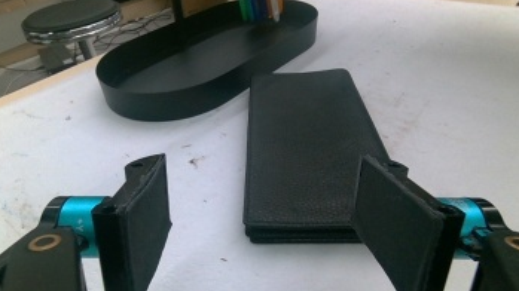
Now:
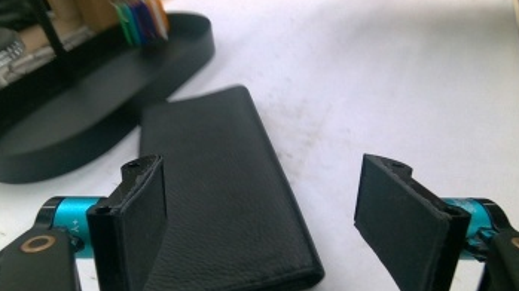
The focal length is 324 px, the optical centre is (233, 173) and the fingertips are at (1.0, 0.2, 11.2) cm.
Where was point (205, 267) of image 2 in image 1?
[311, 205]
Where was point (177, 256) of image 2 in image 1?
[286, 193]
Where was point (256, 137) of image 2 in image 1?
[357, 116]
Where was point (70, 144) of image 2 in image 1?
[180, 96]
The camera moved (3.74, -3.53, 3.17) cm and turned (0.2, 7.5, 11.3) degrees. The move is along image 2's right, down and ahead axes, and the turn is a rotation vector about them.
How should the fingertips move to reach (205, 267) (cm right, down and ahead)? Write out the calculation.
In image 1: (311, 205)
Lens distortion: small
With the camera's turn undone = (311, 205) rotated by (-0.2, -7.5, -11.3) degrees = (272, 194)
Parallax in y = 194 - 267 = -73 px
Pixels from centre = 194 - 173 = 21 px
Depth = (focal length * move down - pixels from centre * move ahead) / parallax = (324 * (-3.53) - 21 * 3.17) / (-73) = (-1143.72 - 66.57) / (-73) = -1210.29 / (-73) = 16.6 cm
Right of the camera = (x - centre x) * depth / focal length = (205 - 233) * 16.6 / 324 = -1.4 cm
Down from the camera = (y - centre y) * depth / focal length = (267 - 173) * 16.6 / 324 = 4.8 cm
From the fingertips = (right, down, depth) - fingertips = (-1.4, 4.8, 16.6) - (1.0, 0.2, 11.2) = (-2.4, 4.6, 5.4) cm
If I closed now, would that point be between the fingertips? no
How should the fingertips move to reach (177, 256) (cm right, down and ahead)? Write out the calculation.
In image 1: (286, 193)
Lens distortion: small
With the camera's turn undone = (286, 193) rotated by (-0.2, -7.5, -11.3) degrees = (246, 187)
Parallax in x = 246 - 177 = 69 px
Pixels from centre = 246 - 233 = 13 px
Depth = (focal length * move right - pixels from centre * move ahead) / parallax = (324 * 3.74 - 13 * 3.17) / 69 = (1211.76 - 41.21) / 69 = 1170.55 / 69 = 17.0 cm
Right of the camera = (x - centre x) * depth / focal length = (177 - 233) * 17.0 / 324 = -2.9 cm
Down from the camera = (y - centre y) * depth / focal length = (256 - 173) * 17.0 / 324 = 4.4 cm
From the fingertips = (right, down, depth) - fingertips = (-2.9, 4.4, 17.0) - (1.0, 0.2, 11.2) = (-3.9, 4.2, 5.8) cm
If I closed now, would that point be between the fingertips? no
